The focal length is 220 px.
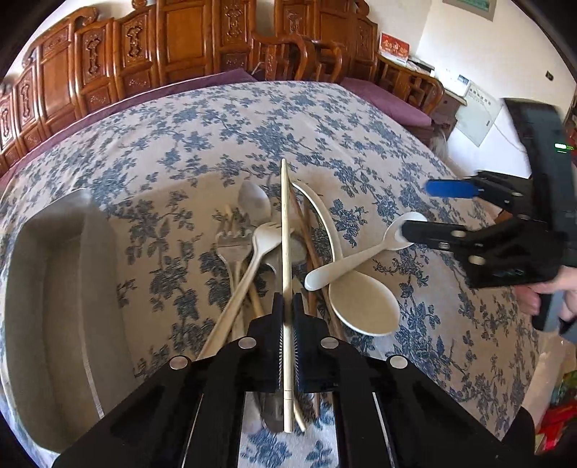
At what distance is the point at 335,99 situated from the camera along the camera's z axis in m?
0.423

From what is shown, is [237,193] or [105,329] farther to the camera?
[237,193]

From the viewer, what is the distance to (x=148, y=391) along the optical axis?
0.049 metres

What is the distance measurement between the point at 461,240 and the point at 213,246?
18.5cm

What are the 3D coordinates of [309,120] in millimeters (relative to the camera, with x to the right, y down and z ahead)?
(36, -210, 331)

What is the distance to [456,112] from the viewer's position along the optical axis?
1.074m

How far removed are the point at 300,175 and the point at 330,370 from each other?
0.213 m

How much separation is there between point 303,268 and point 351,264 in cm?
3.8

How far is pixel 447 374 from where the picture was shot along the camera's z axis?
13.5 centimetres

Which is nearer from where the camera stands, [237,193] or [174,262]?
[174,262]

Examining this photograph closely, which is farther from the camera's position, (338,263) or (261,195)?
(261,195)

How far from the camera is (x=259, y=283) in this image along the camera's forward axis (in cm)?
16.7

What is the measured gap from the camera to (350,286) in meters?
0.160

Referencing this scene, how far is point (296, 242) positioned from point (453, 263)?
18.8 cm

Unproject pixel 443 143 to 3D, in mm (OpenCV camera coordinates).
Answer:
(1166, -764, 1236)

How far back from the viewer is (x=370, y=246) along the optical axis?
0.200m

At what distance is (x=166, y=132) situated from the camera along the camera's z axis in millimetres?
271

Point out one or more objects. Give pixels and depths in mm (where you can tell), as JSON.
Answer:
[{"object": "pale chopstick", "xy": [286, 252], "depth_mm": 152}, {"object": "grey rectangular tray", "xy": [47, 288]}]
